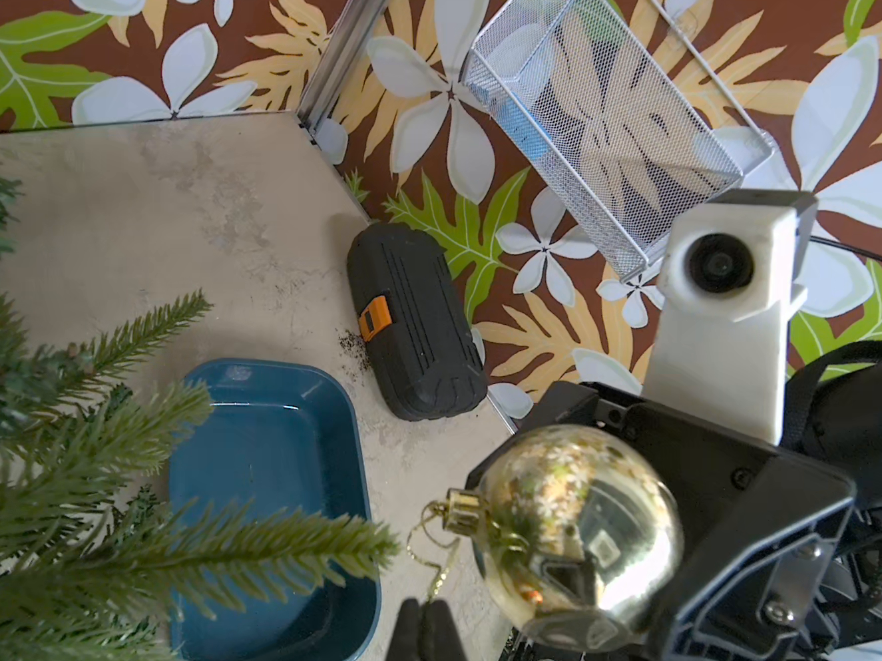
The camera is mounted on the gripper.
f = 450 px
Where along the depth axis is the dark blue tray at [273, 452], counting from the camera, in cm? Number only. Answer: 44.6
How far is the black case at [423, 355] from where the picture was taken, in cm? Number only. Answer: 54.1
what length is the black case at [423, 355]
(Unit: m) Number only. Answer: 0.253
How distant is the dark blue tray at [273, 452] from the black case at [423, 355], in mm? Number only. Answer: 201
